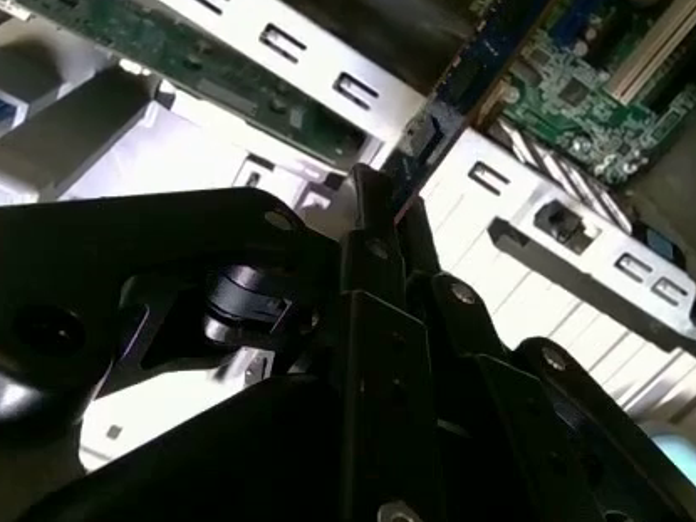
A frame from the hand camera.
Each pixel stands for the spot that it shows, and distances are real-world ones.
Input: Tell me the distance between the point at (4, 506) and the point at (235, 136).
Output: 22.4 cm
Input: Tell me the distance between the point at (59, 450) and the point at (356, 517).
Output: 3.3 cm
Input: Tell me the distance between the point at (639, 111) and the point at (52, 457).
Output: 32.8 cm
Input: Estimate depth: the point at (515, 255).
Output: 23.5 cm
